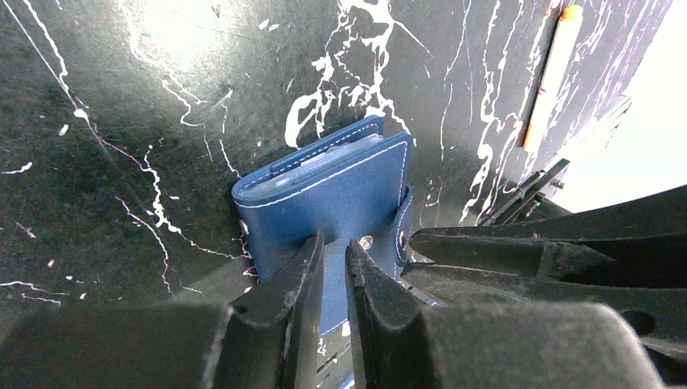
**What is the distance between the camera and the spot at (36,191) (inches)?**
3.4 in

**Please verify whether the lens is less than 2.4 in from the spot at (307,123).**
No

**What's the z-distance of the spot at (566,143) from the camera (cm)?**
42.4 cm

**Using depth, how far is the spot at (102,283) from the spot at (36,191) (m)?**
0.038 m

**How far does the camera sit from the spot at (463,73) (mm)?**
188 mm

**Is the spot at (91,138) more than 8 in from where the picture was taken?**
No

